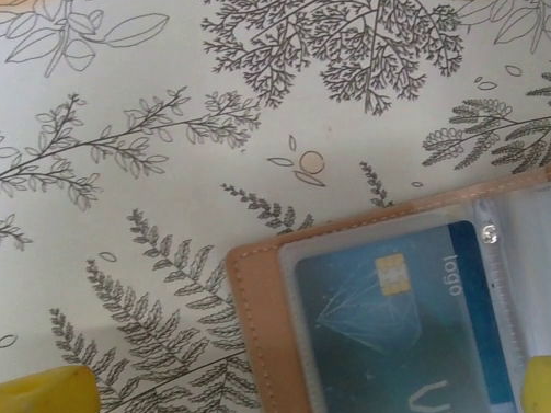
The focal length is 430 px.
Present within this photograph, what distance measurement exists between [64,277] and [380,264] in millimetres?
95

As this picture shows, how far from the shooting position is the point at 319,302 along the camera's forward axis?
12.6cm

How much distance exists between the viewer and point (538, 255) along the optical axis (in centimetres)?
12.9

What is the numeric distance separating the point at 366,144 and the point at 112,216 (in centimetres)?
8.1

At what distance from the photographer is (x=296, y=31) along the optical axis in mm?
136

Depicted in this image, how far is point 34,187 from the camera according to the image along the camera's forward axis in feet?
0.44

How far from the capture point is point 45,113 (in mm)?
135

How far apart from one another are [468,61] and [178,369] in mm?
132

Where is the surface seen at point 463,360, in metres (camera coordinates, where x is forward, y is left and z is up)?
(0.121, -0.056, -0.046)

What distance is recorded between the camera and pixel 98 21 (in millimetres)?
137

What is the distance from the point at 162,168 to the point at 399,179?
7.3 cm

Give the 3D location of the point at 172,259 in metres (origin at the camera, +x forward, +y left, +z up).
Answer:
(0.131, 0.031, -0.016)

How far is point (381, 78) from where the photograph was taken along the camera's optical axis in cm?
13.5

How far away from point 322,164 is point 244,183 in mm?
25

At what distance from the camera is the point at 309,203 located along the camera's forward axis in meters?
0.13

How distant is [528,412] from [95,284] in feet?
0.39

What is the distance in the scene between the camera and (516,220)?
13.0cm

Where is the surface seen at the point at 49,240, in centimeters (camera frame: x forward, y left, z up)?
(13.2, 6.8, -1.0)
